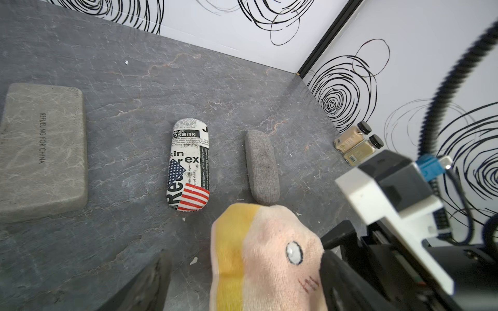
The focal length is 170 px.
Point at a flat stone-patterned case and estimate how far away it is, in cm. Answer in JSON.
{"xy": [43, 150], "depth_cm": 19.0}
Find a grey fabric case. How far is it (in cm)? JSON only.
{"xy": [262, 166], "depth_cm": 34.1}
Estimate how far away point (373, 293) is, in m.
0.063
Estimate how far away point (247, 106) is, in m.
0.480
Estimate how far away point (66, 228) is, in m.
0.192
